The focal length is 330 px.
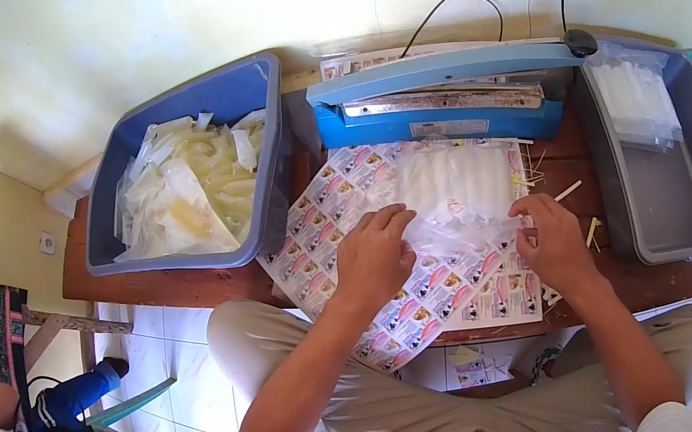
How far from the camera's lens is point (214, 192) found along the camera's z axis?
54.0 cm

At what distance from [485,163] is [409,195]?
0.420 feet

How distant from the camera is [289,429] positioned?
31.8 cm

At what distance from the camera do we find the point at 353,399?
0.406m

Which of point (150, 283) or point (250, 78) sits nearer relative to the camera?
point (250, 78)

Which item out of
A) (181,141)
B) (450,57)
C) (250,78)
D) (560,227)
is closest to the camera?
(560,227)

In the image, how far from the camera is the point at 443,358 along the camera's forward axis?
68.9 centimetres

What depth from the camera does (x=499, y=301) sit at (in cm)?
42.3

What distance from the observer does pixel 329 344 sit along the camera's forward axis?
1.151 ft

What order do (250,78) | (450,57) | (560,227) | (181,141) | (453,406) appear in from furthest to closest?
(181,141)
(250,78)
(453,406)
(450,57)
(560,227)

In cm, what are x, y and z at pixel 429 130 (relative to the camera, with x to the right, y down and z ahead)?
(12.7, -13.5, 48.5)

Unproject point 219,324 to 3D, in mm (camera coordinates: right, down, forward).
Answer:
(-175, 143, 400)

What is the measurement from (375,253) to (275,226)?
0.784 ft

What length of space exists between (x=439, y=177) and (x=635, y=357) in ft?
1.237

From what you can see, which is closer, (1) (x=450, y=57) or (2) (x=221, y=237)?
(1) (x=450, y=57)

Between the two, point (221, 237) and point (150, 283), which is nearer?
point (221, 237)

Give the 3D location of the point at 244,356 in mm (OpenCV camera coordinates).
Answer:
(-140, 182, 387)

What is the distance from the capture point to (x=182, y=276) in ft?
1.899

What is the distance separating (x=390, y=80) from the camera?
0.411 meters

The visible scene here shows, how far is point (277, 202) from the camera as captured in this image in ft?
1.823

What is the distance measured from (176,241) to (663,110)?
85.9 cm

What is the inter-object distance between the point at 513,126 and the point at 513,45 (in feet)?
0.470

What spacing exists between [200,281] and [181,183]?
0.187 m
